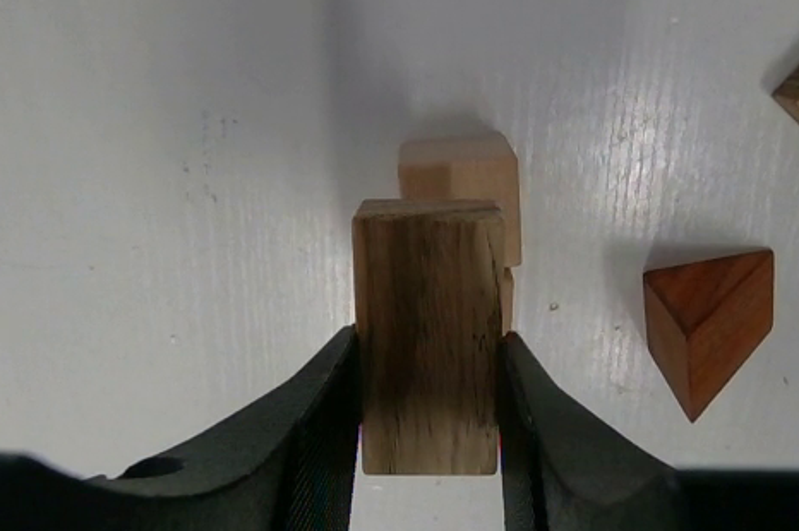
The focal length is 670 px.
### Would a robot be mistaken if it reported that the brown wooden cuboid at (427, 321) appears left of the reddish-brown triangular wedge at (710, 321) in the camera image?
no

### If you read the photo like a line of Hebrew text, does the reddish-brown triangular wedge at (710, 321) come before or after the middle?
before

